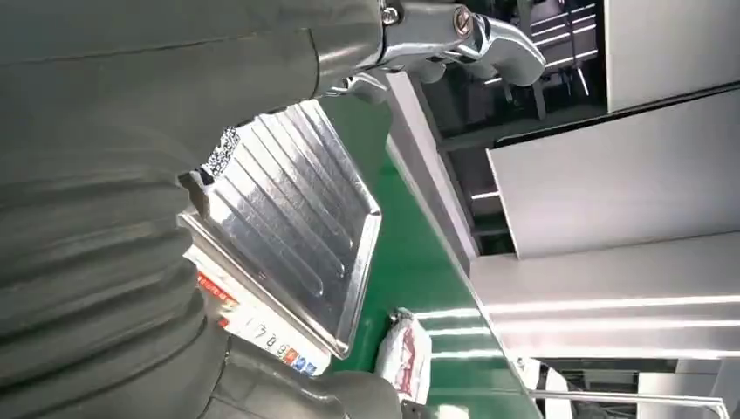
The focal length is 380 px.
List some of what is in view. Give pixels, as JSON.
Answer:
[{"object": "tray", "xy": [296, 230]}]

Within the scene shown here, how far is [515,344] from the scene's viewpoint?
7.589 ft
